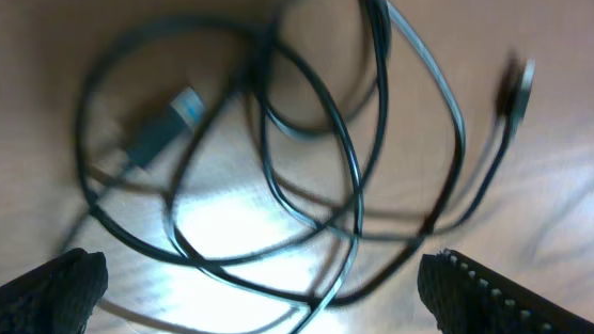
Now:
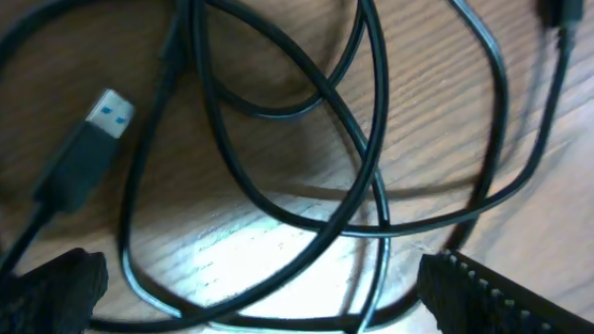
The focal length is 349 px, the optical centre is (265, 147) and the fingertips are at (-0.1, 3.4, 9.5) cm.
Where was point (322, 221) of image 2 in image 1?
[313, 218]
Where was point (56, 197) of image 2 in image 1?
[136, 156]
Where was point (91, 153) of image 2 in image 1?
[168, 129]
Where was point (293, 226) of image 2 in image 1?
[292, 216]
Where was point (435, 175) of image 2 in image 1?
[399, 206]
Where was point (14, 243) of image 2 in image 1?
[99, 187]
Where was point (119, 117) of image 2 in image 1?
[192, 109]
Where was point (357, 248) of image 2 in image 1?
[332, 243]
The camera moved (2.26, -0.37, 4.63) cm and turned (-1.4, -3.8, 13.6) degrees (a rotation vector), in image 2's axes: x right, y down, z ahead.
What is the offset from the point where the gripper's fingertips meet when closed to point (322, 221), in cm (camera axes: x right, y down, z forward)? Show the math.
Match in image 1: (313, 218)
Lens distortion: small
Without the rotation = (313, 218) rotated by (1.4, 3.8, -13.6) degrees = (351, 194)
Parallax in x = 351 - 322 = 29 px
Pixels from centre = 351 - 265 = 86 px
Depth = (focal length × move right - pixels from centre × move ahead) / parallax = (349 × 2.26 - 86 × 4.63) / 29 = (788.74 - 398.18) / 29 = 390.56 / 29 = 13.5 cm
Right of the camera = (x - centre x) × depth / focal length = (322 - 265) × 13.5 / 349 = 2.2 cm
Down from the camera = (y - centre y) × depth / focal length = (221 - 147) × 13.5 / 349 = 2.9 cm
From the fingertips = (right, down, depth) - fingertips = (2.2, 2.9, 13.5) - (-0.1, 3.4, 9.5) = (2.3, -0.5, 4.0) cm
Between the fingers? no
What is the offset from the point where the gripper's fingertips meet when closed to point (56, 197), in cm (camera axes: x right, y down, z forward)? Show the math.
Match in image 1: (136, 156)
Lens distortion: small
Without the rotation = (136, 156) rotated by (1.4, 3.8, -13.6) degrees = (166, 174)
Parallax in x = 166 - 56 = 110 px
Pixels from centre = 166 - 265 = -99 px
Depth = (focal length × move right - pixels from centre × move ahead) / parallax = (349 × 2.26 - (-99) × 4.63) / 110 = (788.74 - (-458.37)) / 110 = 1247.11 / 110 = 11.3 cm
Right of the camera = (x - centre x) × depth / focal length = (56 - 265) × 11.3 / 349 = -6.8 cm
Down from the camera = (y - centre y) × depth / focal length = (197 - 147) × 11.3 / 349 = 1.6 cm
From the fingertips = (right, down, depth) - fingertips = (-6.8, 1.6, 11.3) - (-0.1, 3.4, 9.5) = (-6.7, -1.8, 1.8) cm
Between the fingers? no
